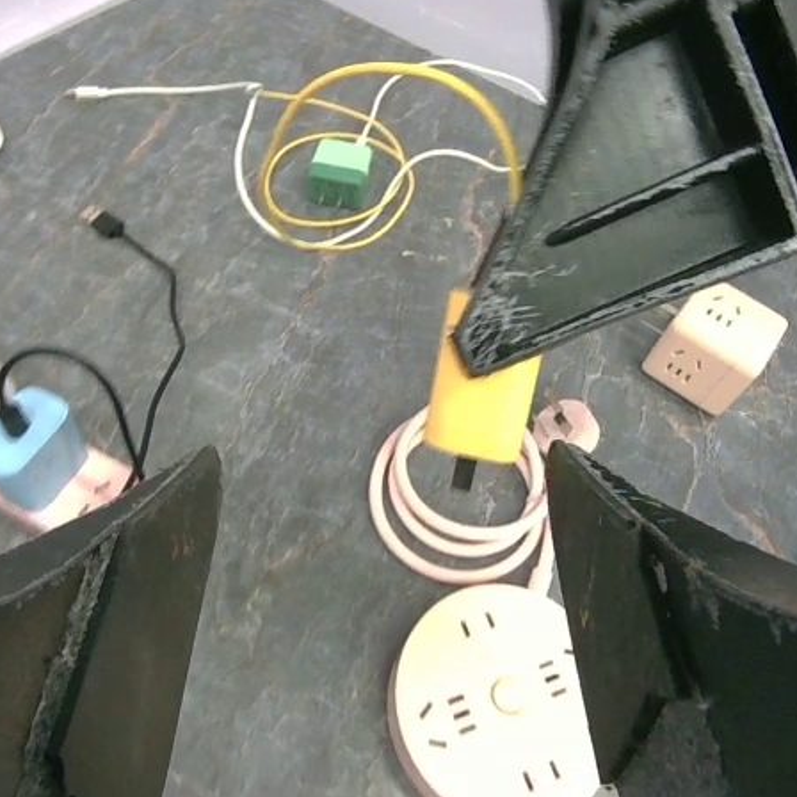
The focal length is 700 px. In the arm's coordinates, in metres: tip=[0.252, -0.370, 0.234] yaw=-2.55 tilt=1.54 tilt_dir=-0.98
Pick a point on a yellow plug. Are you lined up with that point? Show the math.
Yellow plug: pixel (479, 415)
Spot straight below the gripper: (340, 704)
Offset right in the picture ≈ 0.026 m
Offset up in the picture ≈ 0.026 m
Picture right, in the arm's axes = (cos(yaw), sin(yaw)) = (cos(-2.55), sin(-2.55)) = (-0.830, -0.558)
Picture up, in the arm's axes = (-sin(yaw), cos(yaw)) = (0.558, -0.830)
Move = offset right * picture right + offset up * picture up = 0.026 * (-0.830, -0.558) + 0.026 * (0.558, -0.830) = (-0.007, -0.036) m
New position = tip + move = (0.252, -0.370) + (-0.007, -0.036) = (0.245, -0.406) m
Distance to move = sqrt((-0.007)^2 + (-0.036)^2) = 0.037 m
Lined up (within 0.02 m)? 0.037 >= 0.02, so no
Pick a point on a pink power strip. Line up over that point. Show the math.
Pink power strip: pixel (104, 474)
Spot straight below the gripper: (340, 704)
Offset right in the picture ≈ -0.122 m
Offset up in the picture ≈ 0.094 m
Picture right, in the arm's axes = (cos(yaw), sin(yaw)) = (cos(-2.55), sin(-2.55)) = (-0.830, -0.558)
Picture up, in the arm's axes = (-sin(yaw), cos(yaw)) = (0.558, -0.830)
Move = offset right * picture right + offset up * picture up = -0.122 * (-0.830, -0.558) + 0.094 * (0.558, -0.830) = (0.154, -0.010) m
New position = tip + move = (0.252, -0.370) + (0.154, -0.010) = (0.406, -0.380) m
Distance to move = sqrt(0.154^2 + (-0.010)^2) = 0.154 m
Lined up to begin with (within 0.02 m)? 0.154 >= 0.02, so no
